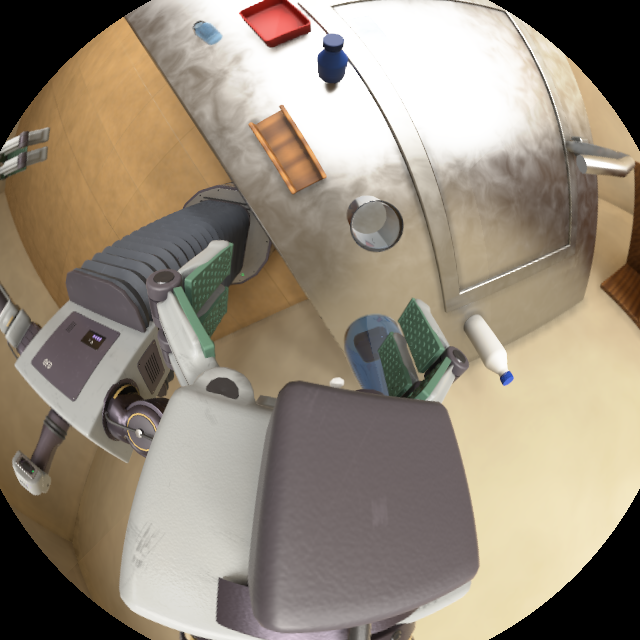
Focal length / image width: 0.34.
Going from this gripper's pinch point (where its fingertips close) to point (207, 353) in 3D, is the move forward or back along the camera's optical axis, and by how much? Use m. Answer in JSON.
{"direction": "back", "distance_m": 0.079}

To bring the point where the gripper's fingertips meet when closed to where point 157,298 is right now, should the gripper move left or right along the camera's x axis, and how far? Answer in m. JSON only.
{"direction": "left", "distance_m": 0.059}

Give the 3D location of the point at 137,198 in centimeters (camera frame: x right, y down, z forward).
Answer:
(-134.8, -89.7, 102.7)

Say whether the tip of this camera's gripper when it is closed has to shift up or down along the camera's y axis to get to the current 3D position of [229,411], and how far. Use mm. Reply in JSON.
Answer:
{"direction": "down", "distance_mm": 30}

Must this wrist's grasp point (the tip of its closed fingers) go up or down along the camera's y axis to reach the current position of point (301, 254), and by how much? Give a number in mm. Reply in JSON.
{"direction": "up", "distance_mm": 126}

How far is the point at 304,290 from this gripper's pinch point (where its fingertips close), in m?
0.364

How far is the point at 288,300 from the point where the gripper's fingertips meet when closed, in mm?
1476

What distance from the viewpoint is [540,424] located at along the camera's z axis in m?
0.350

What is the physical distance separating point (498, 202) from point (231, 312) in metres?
1.763

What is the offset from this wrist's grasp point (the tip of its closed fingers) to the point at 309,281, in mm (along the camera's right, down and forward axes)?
(-21, -75, 343)

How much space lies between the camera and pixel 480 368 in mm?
606

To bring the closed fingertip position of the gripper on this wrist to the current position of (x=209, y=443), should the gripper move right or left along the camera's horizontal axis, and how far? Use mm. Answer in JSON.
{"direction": "left", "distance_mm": 19}

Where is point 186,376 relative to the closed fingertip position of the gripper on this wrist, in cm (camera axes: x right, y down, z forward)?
(-3.5, 2.6, -8.3)

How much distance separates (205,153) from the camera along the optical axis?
3.012 feet

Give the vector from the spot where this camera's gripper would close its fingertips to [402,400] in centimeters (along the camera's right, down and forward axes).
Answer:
(1.6, 2.4, -10.3)

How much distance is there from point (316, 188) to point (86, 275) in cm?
52.9

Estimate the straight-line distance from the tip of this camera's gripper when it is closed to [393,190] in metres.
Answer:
0.346

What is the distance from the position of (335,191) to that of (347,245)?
114 mm

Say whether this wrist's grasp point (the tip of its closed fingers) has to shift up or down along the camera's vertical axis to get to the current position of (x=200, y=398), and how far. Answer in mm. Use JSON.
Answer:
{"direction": "down", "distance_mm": 28}

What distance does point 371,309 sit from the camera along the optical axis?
0.521 meters
